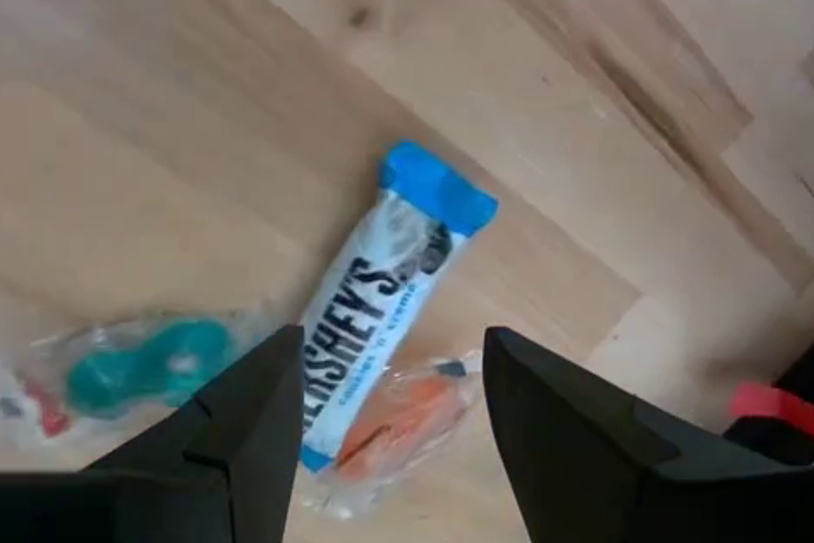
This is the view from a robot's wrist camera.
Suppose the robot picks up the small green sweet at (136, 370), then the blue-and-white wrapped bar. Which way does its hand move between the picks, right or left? right
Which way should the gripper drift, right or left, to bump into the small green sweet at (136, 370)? left
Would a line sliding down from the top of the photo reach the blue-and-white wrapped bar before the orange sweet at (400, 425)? yes
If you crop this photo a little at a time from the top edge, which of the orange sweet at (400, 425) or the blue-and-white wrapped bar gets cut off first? the blue-and-white wrapped bar
